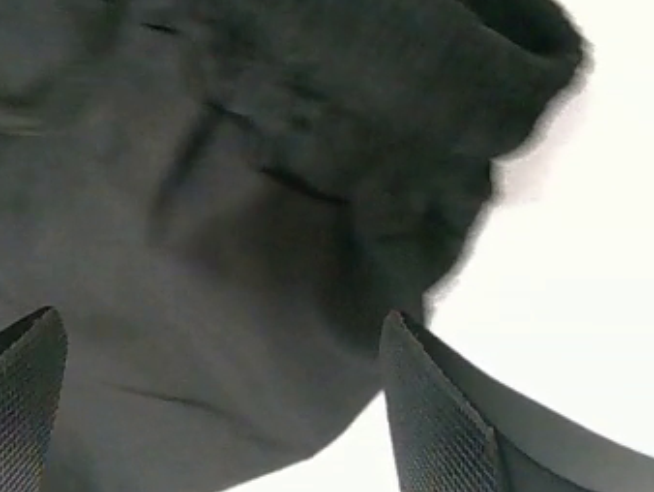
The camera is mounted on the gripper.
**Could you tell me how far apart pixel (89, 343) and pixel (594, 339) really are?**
about 5.8 inches

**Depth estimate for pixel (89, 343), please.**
about 9.2 inches

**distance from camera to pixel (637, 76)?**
about 5.8 inches

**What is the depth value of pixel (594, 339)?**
about 7.5 inches

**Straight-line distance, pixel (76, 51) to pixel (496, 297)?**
about 4.5 inches

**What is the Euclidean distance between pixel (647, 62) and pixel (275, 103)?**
about 2.7 inches

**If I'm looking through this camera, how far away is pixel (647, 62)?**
about 5.7 inches

